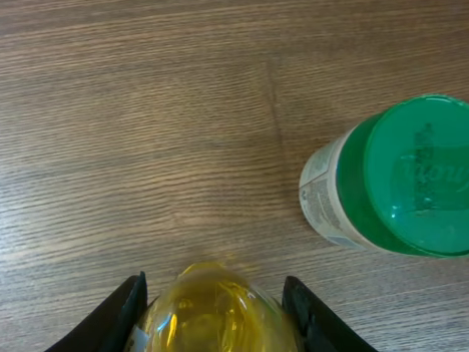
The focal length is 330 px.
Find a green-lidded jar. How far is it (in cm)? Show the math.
Location: (410, 185)
Edges: (402, 252), (419, 98)
Span in pixels = √((419 − 402)² + (252 − 98)²) = 155 px
True span ≈ 6.3 cm
Depth = focal length × true span ÷ span in pixels = 330 × 6.3 ÷ 155 = 13.4 cm
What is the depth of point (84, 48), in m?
0.217
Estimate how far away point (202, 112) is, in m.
0.214
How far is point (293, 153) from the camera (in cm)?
21.3
